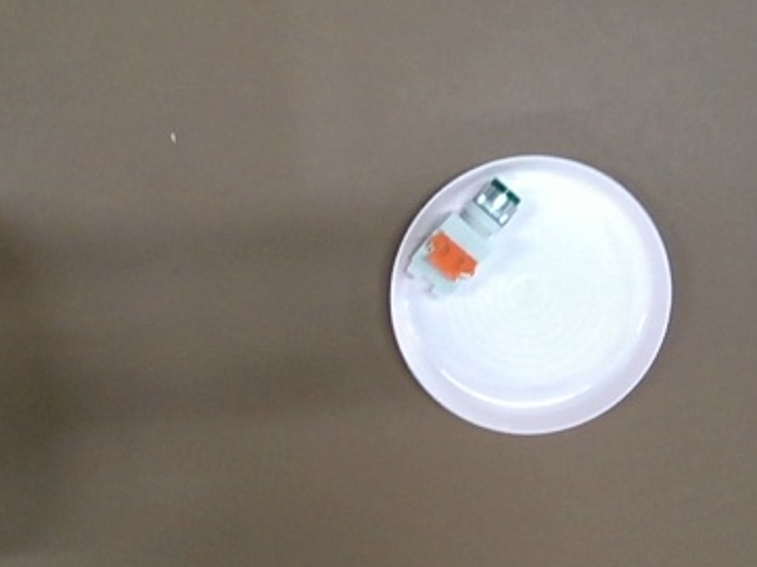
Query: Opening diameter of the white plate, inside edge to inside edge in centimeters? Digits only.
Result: 17.6
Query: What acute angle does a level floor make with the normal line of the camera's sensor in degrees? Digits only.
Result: 81
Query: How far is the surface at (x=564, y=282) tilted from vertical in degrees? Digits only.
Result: 89
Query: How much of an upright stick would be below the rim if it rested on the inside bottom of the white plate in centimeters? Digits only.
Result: 1.6
